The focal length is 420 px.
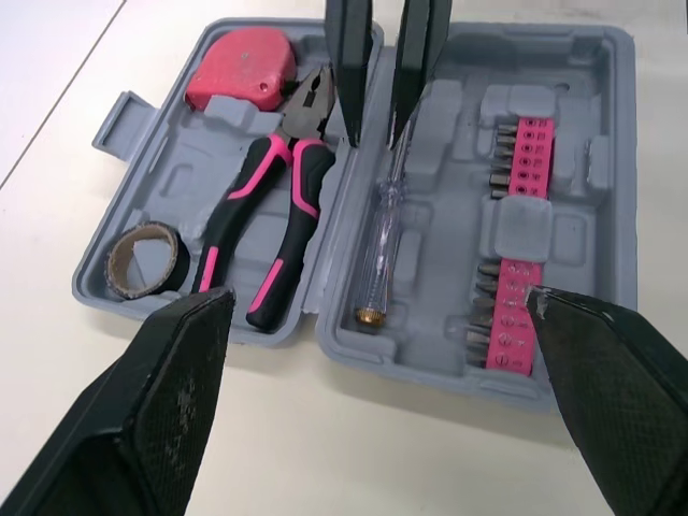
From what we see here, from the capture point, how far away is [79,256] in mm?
234

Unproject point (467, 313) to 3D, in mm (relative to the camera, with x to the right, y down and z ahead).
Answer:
(50, 23, 180)

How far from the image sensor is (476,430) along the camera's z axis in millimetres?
164

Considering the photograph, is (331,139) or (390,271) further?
(331,139)

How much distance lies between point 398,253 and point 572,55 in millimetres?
147

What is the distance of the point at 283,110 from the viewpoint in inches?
9.35

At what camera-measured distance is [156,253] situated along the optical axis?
21.6 centimetres

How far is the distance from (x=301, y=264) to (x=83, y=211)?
0.148 metres

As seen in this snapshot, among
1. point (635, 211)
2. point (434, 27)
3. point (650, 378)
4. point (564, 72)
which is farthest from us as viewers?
point (564, 72)

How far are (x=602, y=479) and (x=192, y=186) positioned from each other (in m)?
0.219

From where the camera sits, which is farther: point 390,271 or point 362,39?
point 390,271

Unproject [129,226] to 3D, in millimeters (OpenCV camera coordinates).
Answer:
(-116, -18, 224)

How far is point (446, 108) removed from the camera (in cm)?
21.9

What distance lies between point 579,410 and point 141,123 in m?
0.255

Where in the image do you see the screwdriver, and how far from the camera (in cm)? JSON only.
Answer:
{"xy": [378, 252], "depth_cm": 19.4}

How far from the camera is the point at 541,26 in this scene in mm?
224

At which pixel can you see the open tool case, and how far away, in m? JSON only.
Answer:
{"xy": [435, 160], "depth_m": 0.207}

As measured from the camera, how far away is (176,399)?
0.217 ft

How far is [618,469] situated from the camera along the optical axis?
0.228ft
